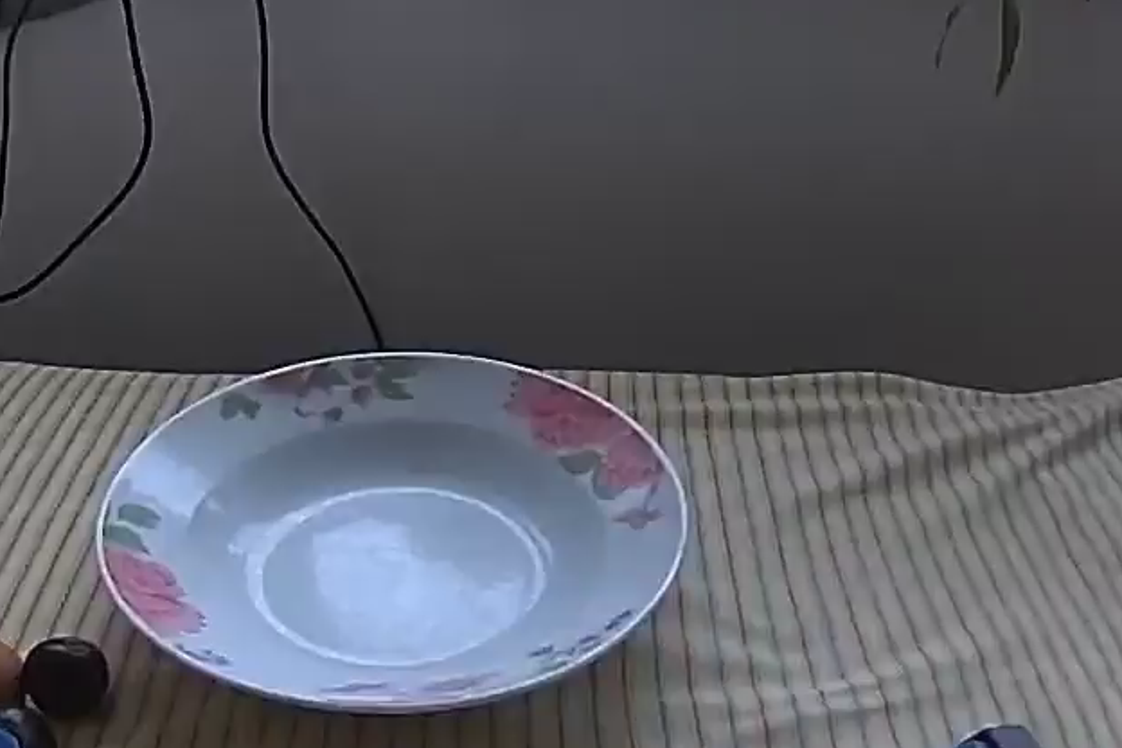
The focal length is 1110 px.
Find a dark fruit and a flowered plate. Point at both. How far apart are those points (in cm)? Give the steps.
Dark fruit: at (69, 676), depth ~ 29.3 cm
Flowered plate: at (349, 531), depth ~ 36.6 cm
Difference in the image plane ~ 8.1 cm
Depth difference = 36.6 - 29.3 = 7.3 cm
Straight-line distance = sqrt(difference in the image plane**2 + depth difference**2) = sqrt(8.1**2 + 7.3**2) = 10.9 cm
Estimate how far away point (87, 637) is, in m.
0.327
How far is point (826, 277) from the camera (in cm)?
58.7
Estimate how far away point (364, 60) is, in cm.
53.9
